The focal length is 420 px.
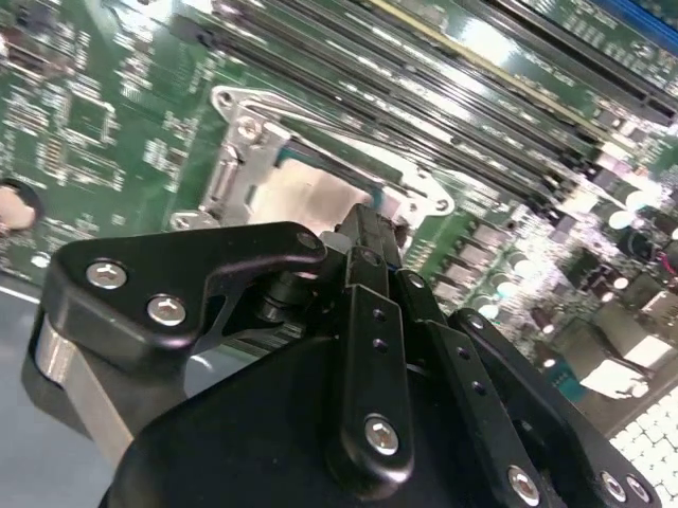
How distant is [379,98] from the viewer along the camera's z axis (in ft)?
0.504

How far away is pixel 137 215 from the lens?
180 mm

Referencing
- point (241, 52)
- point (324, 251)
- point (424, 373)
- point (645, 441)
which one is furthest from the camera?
point (645, 441)

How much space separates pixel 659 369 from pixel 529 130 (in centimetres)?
12.1

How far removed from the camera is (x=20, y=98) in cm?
15.6

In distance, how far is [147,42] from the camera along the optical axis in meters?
0.147

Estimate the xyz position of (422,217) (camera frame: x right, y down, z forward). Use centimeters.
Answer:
(3.5, -1.4, 17.5)

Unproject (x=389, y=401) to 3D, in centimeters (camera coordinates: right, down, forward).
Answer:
(0.9, 2.5, 7.0)

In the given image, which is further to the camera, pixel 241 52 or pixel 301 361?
pixel 241 52

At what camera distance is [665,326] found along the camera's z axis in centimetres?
18.4

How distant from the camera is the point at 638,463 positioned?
0.580ft

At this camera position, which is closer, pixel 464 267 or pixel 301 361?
pixel 301 361

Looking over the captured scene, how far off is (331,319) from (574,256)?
0.452ft

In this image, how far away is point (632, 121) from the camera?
6.18 inches

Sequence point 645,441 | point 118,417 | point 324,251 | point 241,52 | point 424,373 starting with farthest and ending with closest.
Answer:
point 645,441 → point 241,52 → point 324,251 → point 424,373 → point 118,417

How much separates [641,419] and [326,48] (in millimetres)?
202

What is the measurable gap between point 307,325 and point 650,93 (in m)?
0.142

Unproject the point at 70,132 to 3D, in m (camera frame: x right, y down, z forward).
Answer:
(-0.105, -0.047, 0.162)

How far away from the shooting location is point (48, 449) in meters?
0.255

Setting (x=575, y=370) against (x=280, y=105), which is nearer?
(x=280, y=105)

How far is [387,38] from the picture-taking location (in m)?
0.144

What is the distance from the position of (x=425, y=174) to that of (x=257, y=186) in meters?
0.067

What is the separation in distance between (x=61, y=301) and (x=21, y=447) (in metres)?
0.262
